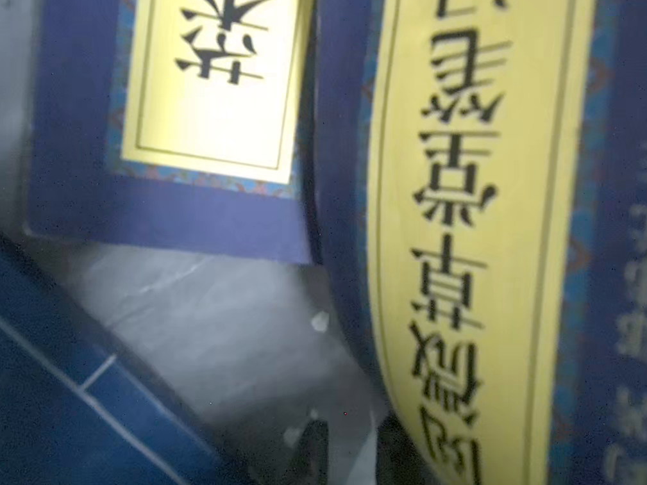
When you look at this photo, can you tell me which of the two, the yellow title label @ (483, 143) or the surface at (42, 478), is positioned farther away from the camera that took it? surface at (42, 478)
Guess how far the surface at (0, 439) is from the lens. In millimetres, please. 87
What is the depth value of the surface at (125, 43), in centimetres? 6.9
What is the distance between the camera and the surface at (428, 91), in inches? 2.0
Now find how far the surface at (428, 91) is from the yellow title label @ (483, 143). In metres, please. 0.010
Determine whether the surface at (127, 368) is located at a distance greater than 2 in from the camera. Yes
